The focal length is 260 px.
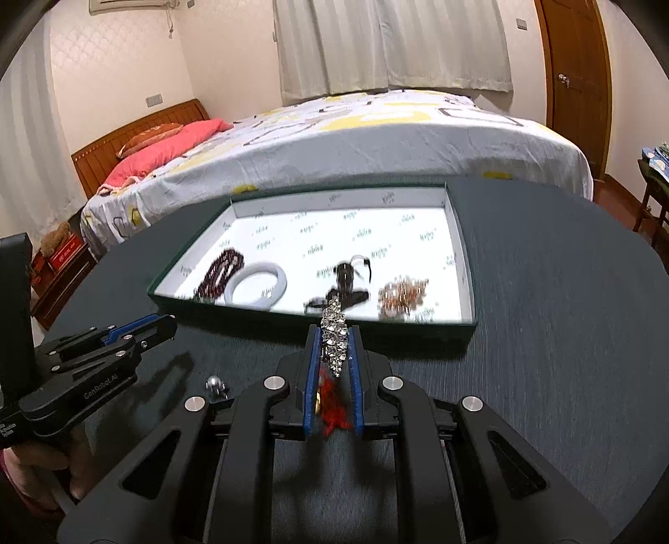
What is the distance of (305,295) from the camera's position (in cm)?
23.9

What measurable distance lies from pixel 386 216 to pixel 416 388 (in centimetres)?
26.6

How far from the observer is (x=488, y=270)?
220 mm

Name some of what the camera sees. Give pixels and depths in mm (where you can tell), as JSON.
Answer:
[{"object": "crystal brooch", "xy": [333, 334], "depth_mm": 124}, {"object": "pearl ring", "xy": [215, 384]}]

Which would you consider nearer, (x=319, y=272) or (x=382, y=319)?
(x=382, y=319)

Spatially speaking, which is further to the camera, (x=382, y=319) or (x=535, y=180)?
(x=535, y=180)

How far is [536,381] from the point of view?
0.129 m

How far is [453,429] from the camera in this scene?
0.063 m

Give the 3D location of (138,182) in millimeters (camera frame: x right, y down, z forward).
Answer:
(-877, -390, 857)

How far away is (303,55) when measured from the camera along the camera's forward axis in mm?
1349

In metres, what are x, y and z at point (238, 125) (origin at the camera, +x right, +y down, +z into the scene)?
(-0.672, -1.014, 1.516)

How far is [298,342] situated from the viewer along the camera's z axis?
0.661ft

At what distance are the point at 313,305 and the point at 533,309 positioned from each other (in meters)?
0.199

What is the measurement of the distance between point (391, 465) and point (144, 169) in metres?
1.380

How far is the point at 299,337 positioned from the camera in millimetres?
201

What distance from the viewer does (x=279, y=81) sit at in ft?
5.144

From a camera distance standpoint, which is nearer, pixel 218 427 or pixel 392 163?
pixel 218 427

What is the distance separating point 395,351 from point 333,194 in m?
0.231
